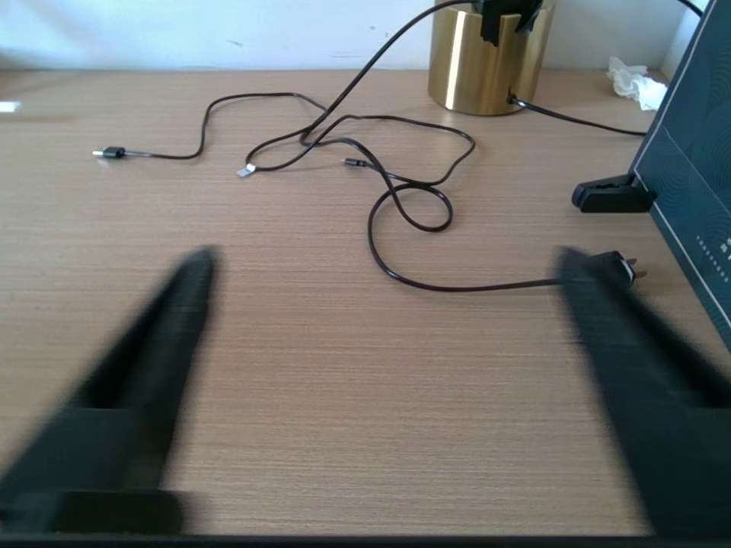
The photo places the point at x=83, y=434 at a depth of 3 in.
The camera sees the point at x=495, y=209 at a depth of 17 in.
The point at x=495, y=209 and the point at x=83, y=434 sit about 16 in from each other.
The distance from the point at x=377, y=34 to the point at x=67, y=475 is 25 in.
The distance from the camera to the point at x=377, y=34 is 24 in.
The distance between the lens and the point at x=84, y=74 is 24 in.
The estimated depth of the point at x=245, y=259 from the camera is 16 in.
